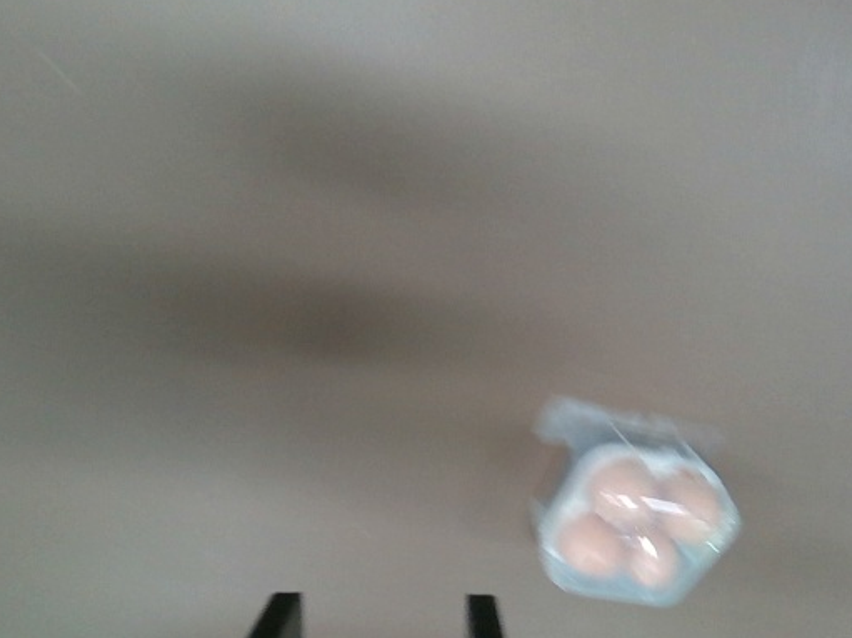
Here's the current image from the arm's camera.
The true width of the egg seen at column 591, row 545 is 0.044 m.
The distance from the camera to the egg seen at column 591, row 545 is 0.408 m.
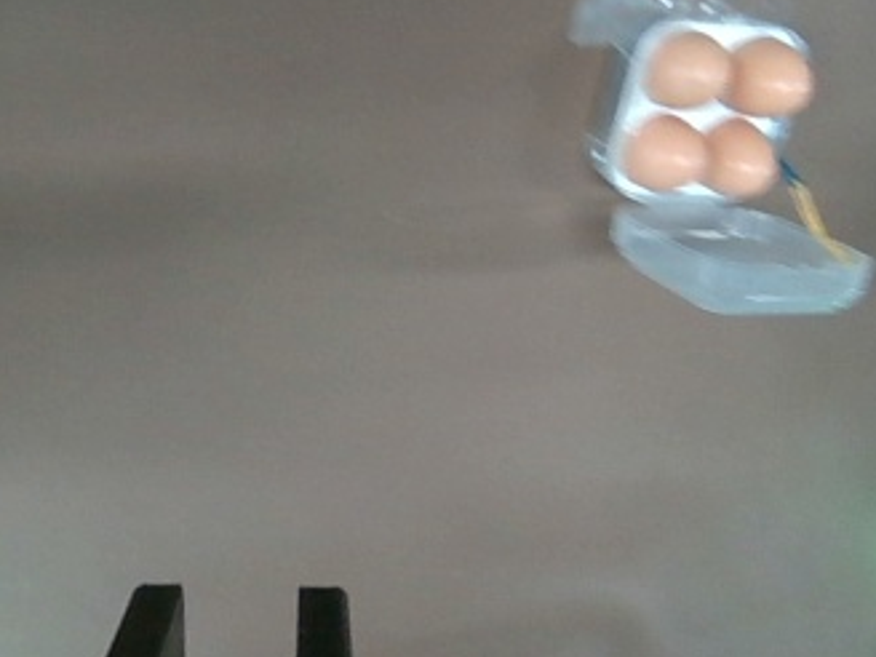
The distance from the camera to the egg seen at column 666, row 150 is 0.535 m.
